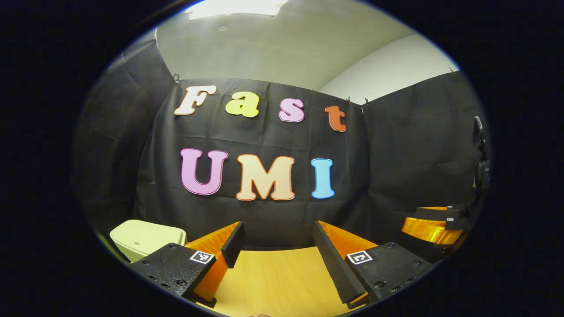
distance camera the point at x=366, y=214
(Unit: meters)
0.725
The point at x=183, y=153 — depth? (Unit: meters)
0.668
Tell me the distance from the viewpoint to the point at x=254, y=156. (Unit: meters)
0.770
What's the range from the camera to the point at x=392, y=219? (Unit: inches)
24.1
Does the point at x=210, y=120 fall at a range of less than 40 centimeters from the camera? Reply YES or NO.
NO.
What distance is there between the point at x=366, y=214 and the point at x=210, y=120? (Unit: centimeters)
120.6
